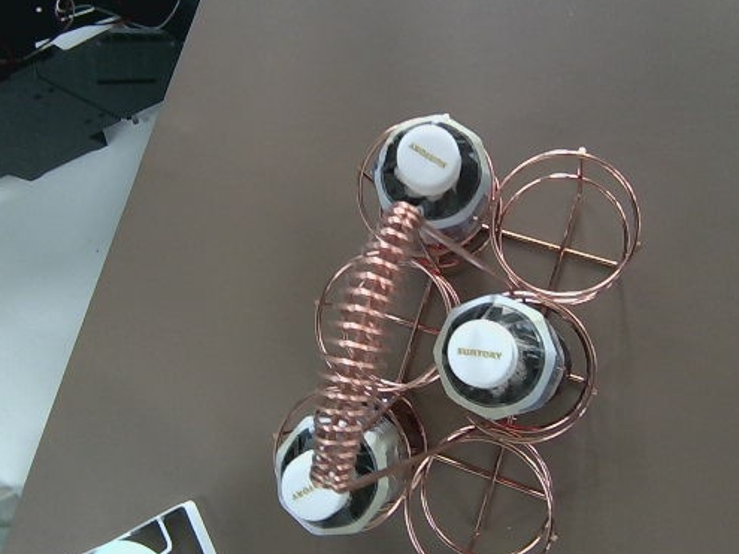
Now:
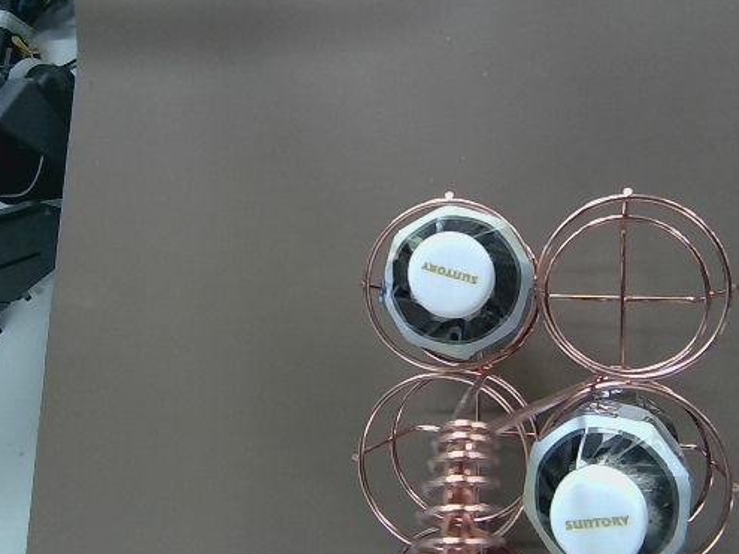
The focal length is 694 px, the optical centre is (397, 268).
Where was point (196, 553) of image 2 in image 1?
[217, 353]
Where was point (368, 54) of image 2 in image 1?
out of view
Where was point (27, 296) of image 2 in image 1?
[135, 119]
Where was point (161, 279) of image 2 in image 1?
[249, 123]
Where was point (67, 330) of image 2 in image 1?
[163, 146]
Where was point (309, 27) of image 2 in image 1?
out of view
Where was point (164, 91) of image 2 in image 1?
out of view
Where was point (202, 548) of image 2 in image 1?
[223, 350]
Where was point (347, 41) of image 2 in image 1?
out of view
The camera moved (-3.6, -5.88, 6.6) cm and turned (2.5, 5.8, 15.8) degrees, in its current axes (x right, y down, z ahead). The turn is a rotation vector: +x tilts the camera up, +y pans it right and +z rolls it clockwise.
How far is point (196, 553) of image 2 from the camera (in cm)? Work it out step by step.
Same point in image 1: (217, 353)
Lens distortion: small
With the camera's turn undone = (217, 353) rotated by (-2.5, -5.8, -15.8) degrees = (175, 444)
Shift in y = 444 − 553 = -109 px
Pixels from centre = 444 − 268 = 176 px
Depth = (focal length × move down − pixels from centre × move ahead) ÷ shift = (694 × (-5.88) − 176 × 6.6) ÷ (-109) = (-4080.72 − 1161.6) ÷ (-109) = -5242.32 ÷ (-109) = 48.1 cm
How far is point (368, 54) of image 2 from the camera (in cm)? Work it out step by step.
Same point in image 1: out of view, so can't triangulate
Estimated depth ≈ 50.0 cm
